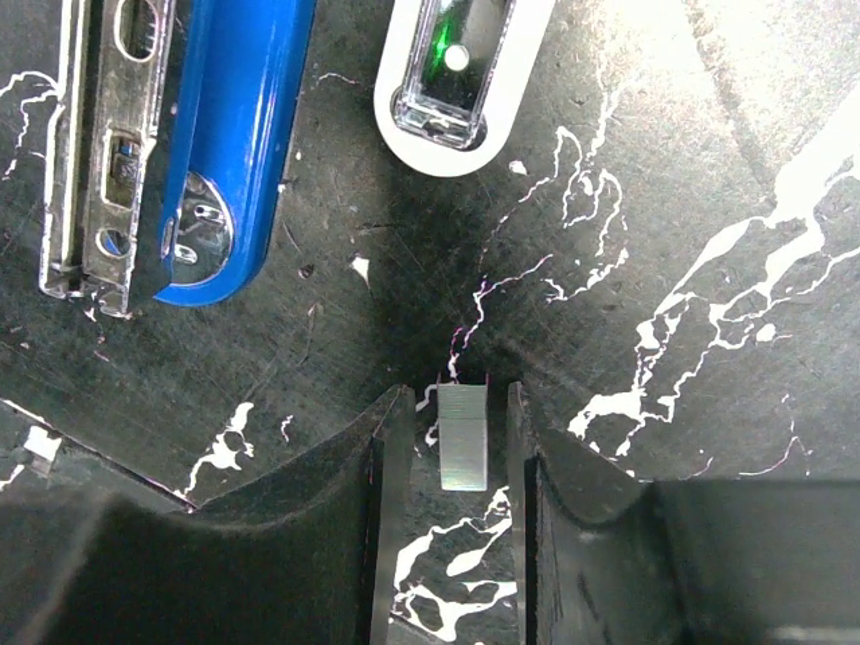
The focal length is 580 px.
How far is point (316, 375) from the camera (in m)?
0.151
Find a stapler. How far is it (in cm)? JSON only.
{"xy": [179, 74], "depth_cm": 9.4}
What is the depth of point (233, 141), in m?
0.116
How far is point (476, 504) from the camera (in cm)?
16.9
